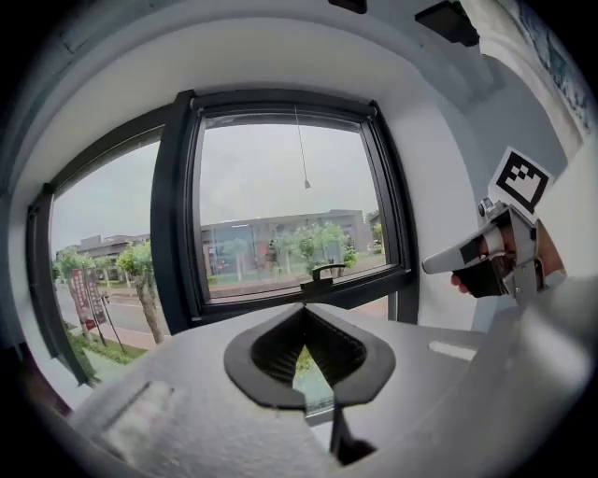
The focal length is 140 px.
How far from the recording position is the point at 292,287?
487 mm

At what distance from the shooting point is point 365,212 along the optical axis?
23.36 inches

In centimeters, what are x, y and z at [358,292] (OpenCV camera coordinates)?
(21.0, 21.1, 46.9)

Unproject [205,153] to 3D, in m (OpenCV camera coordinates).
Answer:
(-0.363, -0.309, 0.435)

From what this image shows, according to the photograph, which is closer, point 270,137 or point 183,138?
point 183,138

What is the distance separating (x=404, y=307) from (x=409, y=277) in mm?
174

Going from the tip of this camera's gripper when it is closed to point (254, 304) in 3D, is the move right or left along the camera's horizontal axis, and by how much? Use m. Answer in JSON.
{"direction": "left", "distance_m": 0.152}

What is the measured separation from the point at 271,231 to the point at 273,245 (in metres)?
0.05

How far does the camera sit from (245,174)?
48.0 cm

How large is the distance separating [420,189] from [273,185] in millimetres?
648

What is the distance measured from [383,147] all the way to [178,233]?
3.074ft

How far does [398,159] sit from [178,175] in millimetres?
933

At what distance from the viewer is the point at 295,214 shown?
0.52 meters

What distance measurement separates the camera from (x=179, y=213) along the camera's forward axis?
34.5 cm

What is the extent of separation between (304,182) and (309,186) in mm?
26

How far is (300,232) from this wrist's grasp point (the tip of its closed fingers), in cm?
41.2

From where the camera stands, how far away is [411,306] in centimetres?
54.9

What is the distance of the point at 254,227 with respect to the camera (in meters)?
0.48

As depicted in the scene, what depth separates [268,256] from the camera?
484 millimetres

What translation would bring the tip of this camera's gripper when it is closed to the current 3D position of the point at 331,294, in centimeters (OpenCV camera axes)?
(9.5, 14.8, 33.6)

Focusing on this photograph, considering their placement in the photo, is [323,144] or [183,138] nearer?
[183,138]

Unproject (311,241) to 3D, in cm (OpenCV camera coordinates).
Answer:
(4.2, 2.5, 52.5)

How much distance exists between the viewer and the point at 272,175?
19.87 inches

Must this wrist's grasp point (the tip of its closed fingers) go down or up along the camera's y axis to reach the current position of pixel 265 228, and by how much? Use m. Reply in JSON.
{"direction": "up", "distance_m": 0.076}
